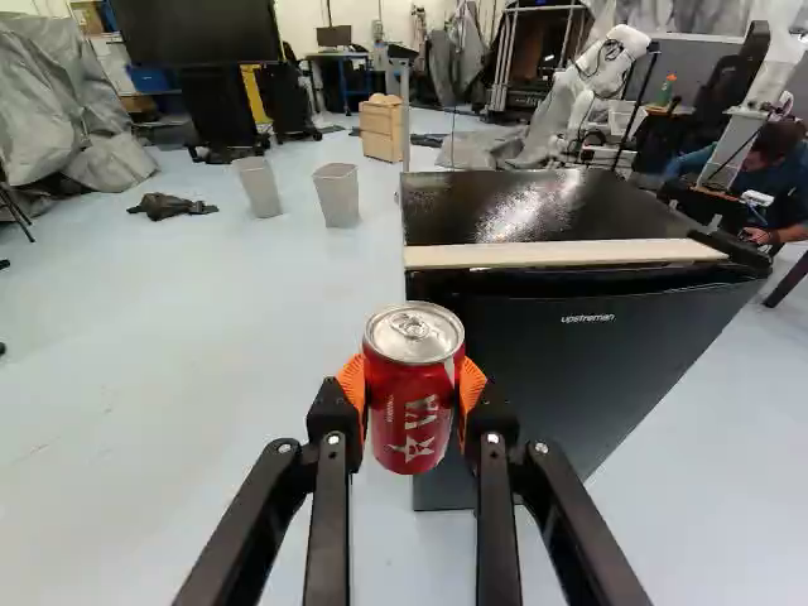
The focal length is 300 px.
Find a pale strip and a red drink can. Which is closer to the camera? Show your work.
Pale strip: pixel (561, 253), depth ~ 40.2 cm
Red drink can: pixel (412, 395), depth ~ 17.8 cm
Depths: 17.8 < 40.2
Closer: red drink can
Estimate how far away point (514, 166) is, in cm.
305.8
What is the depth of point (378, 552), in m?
0.80
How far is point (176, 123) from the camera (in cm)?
418.2
